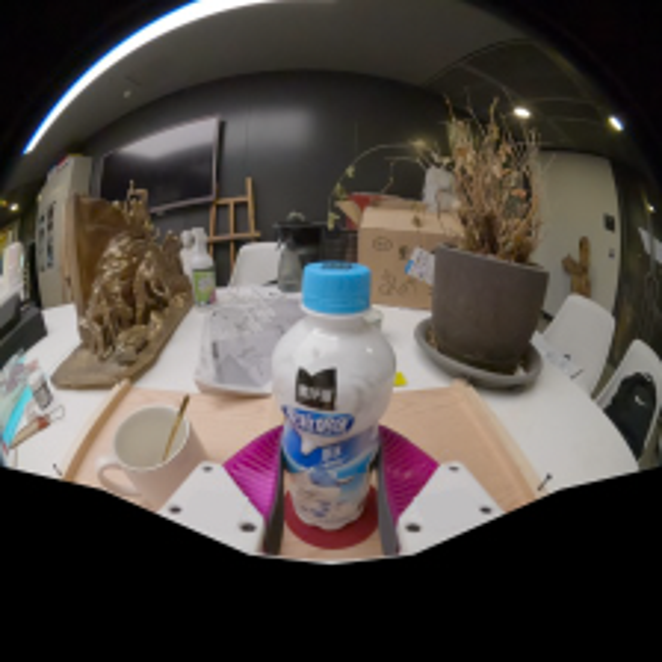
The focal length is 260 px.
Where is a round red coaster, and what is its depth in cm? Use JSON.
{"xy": [364, 527], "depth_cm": 17.2}
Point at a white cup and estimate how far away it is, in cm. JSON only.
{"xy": [140, 444], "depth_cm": 18.1}
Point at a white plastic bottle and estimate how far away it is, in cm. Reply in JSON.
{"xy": [335, 373], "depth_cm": 9.1}
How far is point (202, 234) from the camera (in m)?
0.59
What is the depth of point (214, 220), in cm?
200.8
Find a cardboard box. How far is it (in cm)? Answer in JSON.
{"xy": [388, 237], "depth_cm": 64.8}
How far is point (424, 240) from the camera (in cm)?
62.4
